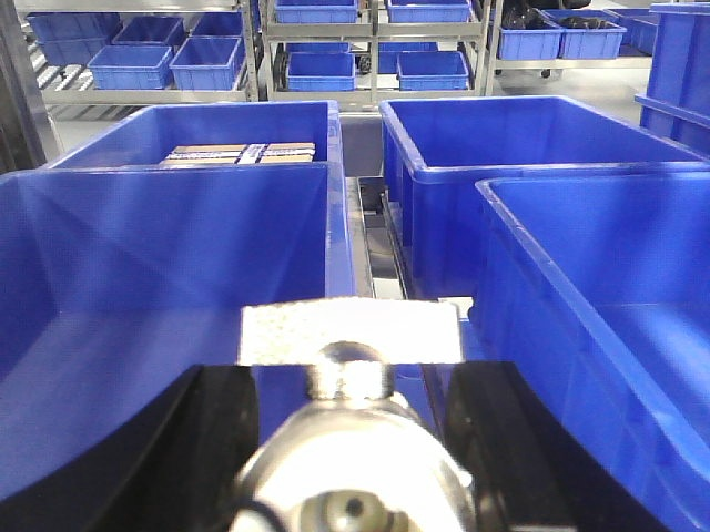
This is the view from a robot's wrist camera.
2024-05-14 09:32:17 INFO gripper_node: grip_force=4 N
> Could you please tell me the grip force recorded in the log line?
The recorded grip force is 4 N.
> Give the depth of the spot seen at (350, 471) relative to the camera.
about 93 millimeters
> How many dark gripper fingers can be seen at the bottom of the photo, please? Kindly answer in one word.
Two
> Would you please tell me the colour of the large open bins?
Deep blue
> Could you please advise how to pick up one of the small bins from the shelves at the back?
Grip it firmly by its rim and keep it level as you lift it clear of the shelf.
